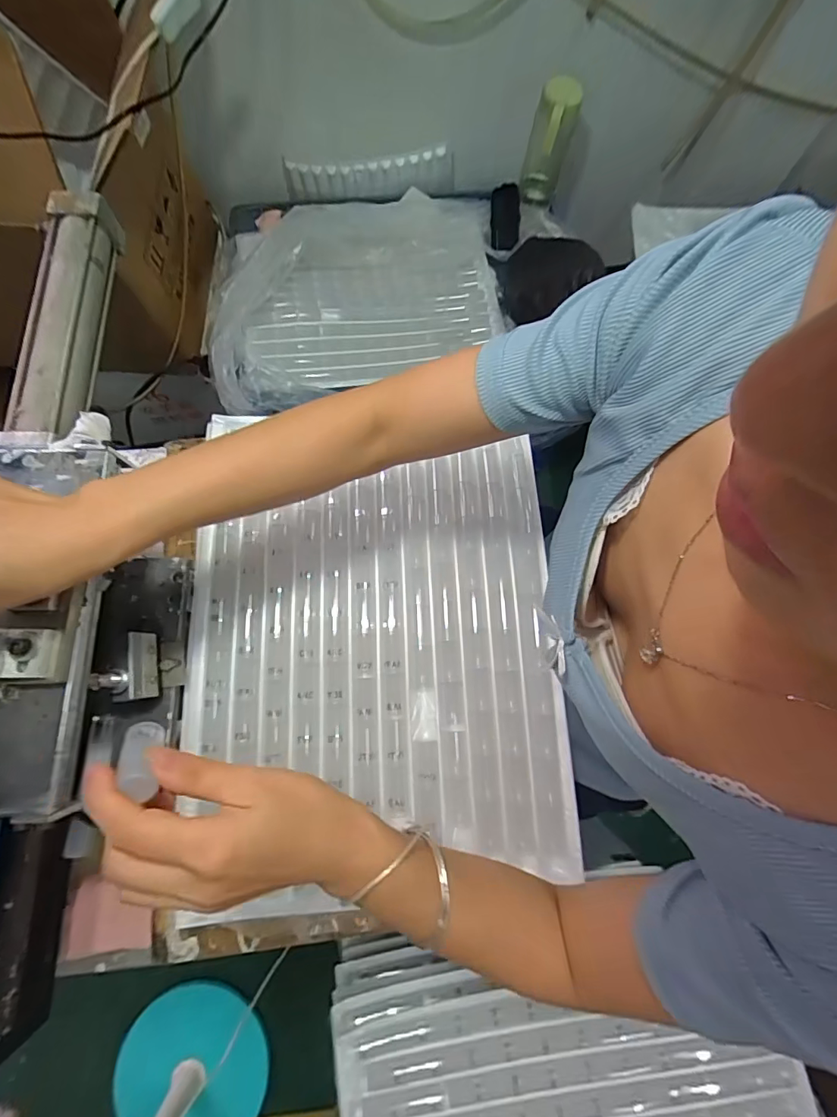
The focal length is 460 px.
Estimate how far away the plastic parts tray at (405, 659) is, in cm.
43.4
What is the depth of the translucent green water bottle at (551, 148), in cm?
79.6
